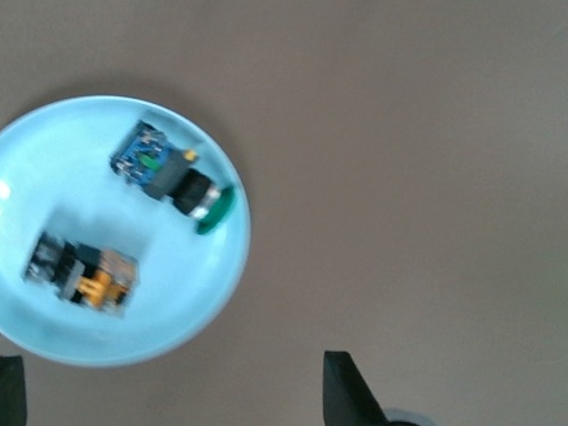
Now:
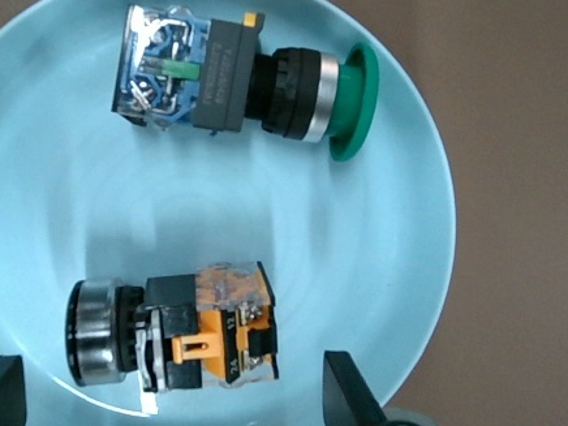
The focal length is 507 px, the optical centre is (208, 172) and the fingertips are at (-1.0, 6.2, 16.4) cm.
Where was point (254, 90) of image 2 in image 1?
[177, 187]
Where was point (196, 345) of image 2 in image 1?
[90, 286]
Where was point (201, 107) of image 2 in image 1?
[151, 185]
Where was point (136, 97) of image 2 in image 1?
[123, 164]
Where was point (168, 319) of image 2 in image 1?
[81, 267]
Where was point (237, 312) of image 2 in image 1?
[116, 279]
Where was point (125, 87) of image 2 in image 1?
[119, 157]
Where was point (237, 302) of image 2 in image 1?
[118, 274]
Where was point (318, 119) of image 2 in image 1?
[198, 212]
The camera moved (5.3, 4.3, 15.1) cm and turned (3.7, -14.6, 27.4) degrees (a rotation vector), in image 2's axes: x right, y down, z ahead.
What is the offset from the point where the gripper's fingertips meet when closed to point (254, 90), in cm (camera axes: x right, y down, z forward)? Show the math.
Match in image 1: (177, 187)
Lens distortion: small
Corrected for the turn = (177, 187) rotated by (-3.7, 14.6, -27.4) degrees = (321, 201)
Shift in y = 201 - 90 = 111 px
Pixels from centre = 201 - 172 = 29 px
Depth = (focal length * move down - pixels from centre * move ahead) / shift = (507 * 4.3 - 29 * 15.1) / 111 = (2180.1 - 437.9) / 111 = 1742.2 / 111 = 15.7 cm
Right of the camera = (x - centre x) * depth / focal length = (254 - 208) * 15.7 / 507 = 1.4 cm
Down from the camera = (y - centre y) * depth / focal length = (90 - 172) * 15.7 / 507 = -2.5 cm
From the fingertips = (right, down, depth) - fingertips = (1.4, -2.5, 15.7) - (-1.0, 6.2, 16.4) = (2.4, -8.7, -0.7) cm
Between the fingers? no
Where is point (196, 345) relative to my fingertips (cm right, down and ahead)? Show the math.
Match in image 1: (90, 286)
Lens distortion: small
Corrected for the turn = (90, 286) rotated by (-3.7, 14.6, -27.4) degrees = (289, 330)
Shift in x = 289 - 196 = 93 px
Pixels from centre = 289 - 208 = 81 px
Depth = (focal length * move right - pixels from centre * move ahead) / shift = (507 * 5.3 - 81 * 15.1) / 93 = (2687.1 - 1223.1) / 93 = 1464 / 93 = 15.7 cm
Right of the camera = (x - centre x) * depth / focal length = (196 - 208) * 15.7 / 507 = -0.4 cm
Down from the camera = (y - centre y) * depth / focal length = (345 - 172) * 15.7 / 507 = 5.4 cm
From the fingertips = (right, down, depth) - fingertips = (-0.4, 5.4, 15.7) - (-1.0, 6.2, 16.4) = (0.6, -0.8, -0.7) cm
Between the fingers? yes
